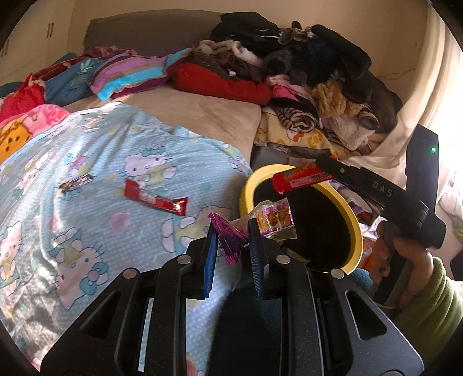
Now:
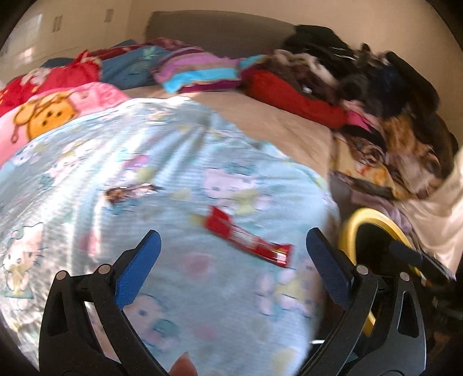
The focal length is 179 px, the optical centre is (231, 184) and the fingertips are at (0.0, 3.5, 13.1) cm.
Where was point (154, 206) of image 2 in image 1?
[91, 189]
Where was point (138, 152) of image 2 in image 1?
[79, 155]
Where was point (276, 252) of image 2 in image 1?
[175, 205]
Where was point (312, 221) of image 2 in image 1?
[214, 180]
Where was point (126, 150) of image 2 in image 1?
[71, 155]
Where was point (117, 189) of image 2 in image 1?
[67, 183]
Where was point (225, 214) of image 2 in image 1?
[137, 184]
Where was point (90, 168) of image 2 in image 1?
[47, 174]
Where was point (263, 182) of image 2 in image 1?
[171, 157]
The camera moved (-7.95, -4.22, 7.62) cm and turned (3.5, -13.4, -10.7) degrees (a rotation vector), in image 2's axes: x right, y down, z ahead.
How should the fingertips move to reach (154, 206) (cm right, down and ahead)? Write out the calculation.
In image 1: (91, 189)
Lens distortion: too large to triangulate
Depth by eye ≈ 20.9 cm
Right of the camera ≈ -9.7 cm
Down from the camera ≈ 2.8 cm
From the fingertips = (right, down, depth) - fingertips = (-9.7, 2.8, 20.9) - (0.0, 3.5, 13.1) = (-9.7, -0.7, 7.8) cm
Would the fingertips close on that exact spot? no
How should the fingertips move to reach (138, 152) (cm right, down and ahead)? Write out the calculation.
In image 1: (79, 155)
Lens distortion: too large to triangulate
Depth by eye ≈ 26.7 cm
Right of the camera ≈ -15.5 cm
Down from the camera ≈ -5.3 cm
From the fingertips = (right, down, depth) - fingertips = (-15.5, -5.3, 26.7) - (0.0, 3.5, 13.1) = (-15.5, -8.8, 13.6) cm
Would the fingertips close on that exact spot? no
